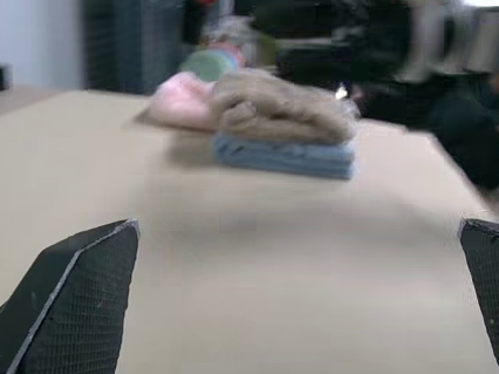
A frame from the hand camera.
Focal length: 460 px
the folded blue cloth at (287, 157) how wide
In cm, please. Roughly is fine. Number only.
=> 3
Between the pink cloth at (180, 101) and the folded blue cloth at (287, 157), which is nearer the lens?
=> folded blue cloth
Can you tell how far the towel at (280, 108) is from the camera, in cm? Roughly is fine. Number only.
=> 47
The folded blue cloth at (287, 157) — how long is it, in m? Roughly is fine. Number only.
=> 0.15
